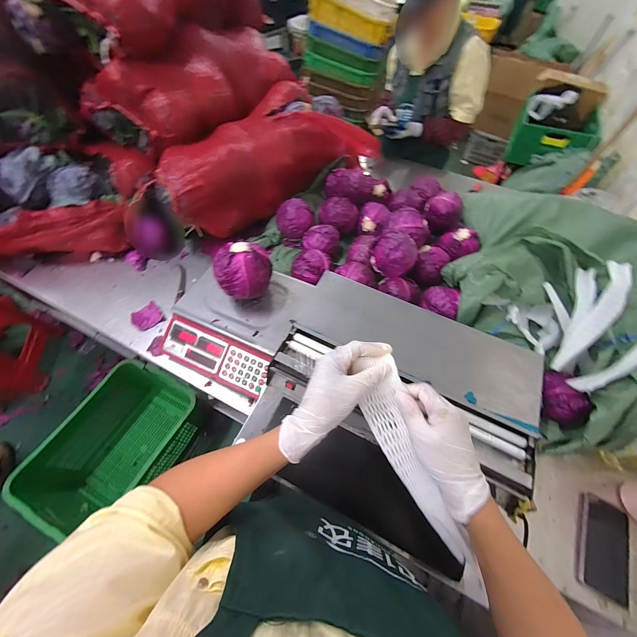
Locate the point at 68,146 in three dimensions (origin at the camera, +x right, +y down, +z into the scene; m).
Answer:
(-0.780, -0.535, 0.845)

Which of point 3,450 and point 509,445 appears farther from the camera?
point 3,450

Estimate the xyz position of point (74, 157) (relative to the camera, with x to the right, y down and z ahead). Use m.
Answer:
(-0.716, -0.473, 0.797)

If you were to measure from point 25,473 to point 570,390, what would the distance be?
71.56 inches

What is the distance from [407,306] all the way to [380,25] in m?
2.038

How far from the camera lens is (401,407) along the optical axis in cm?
32.2

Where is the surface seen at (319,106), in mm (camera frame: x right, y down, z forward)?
(3, -748, 954)

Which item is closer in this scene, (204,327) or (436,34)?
(204,327)

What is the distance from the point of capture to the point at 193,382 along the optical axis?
0.648 m

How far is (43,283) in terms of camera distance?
2.609ft

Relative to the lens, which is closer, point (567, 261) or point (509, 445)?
point (509, 445)

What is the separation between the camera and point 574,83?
1347 mm

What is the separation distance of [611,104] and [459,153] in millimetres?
1045

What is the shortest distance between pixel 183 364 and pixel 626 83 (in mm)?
2188

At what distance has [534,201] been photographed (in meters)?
0.752

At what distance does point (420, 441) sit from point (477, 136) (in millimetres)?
2655

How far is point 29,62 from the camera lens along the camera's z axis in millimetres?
715

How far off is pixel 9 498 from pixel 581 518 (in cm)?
187.0

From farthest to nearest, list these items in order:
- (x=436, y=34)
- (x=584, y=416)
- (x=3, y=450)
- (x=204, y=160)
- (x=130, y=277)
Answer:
1. (x=3, y=450)
2. (x=436, y=34)
3. (x=130, y=277)
4. (x=204, y=160)
5. (x=584, y=416)

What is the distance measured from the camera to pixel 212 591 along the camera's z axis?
0.694 feet

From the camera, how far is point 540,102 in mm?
1393

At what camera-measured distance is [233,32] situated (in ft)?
3.203

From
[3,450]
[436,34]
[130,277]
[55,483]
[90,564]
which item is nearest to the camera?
[90,564]
